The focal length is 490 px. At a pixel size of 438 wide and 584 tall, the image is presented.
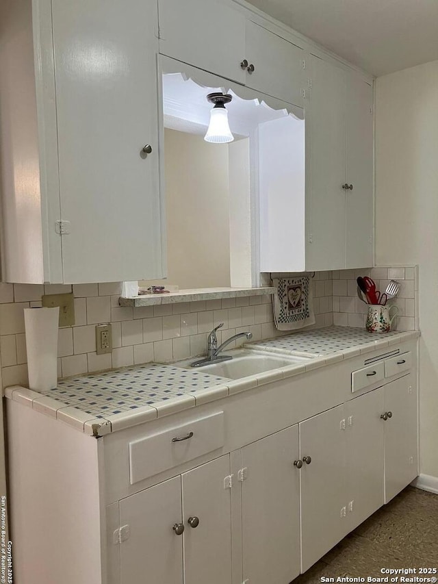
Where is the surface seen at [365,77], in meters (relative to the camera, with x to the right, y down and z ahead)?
(0.87, -1.28, 2.92)

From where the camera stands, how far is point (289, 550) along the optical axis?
1978 mm

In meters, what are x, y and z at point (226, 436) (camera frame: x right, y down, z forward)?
(0.02, 0.50, 1.68)

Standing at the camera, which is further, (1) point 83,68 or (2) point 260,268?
(2) point 260,268

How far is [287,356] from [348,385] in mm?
312

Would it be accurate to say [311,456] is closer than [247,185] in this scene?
Yes

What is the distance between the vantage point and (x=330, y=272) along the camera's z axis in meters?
3.24

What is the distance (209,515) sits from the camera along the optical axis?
162 cm

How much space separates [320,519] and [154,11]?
2.15 meters

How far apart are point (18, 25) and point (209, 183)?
149cm

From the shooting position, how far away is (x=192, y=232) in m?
2.76

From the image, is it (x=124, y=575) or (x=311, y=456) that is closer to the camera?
(x=124, y=575)

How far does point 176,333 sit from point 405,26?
1833 millimetres

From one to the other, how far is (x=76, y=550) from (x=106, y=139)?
1264 mm

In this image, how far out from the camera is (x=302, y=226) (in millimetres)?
2504

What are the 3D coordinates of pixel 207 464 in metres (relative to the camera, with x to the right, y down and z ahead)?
(-0.04, 0.57, 1.61)

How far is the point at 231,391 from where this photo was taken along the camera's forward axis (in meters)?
1.68

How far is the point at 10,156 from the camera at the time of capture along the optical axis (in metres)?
1.57

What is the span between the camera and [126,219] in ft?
5.56

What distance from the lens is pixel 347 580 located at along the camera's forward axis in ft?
7.01

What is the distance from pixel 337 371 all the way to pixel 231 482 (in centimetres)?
79

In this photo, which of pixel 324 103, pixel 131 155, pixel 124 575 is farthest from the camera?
pixel 324 103

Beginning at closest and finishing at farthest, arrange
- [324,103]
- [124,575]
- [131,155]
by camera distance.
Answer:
[124,575]
[131,155]
[324,103]
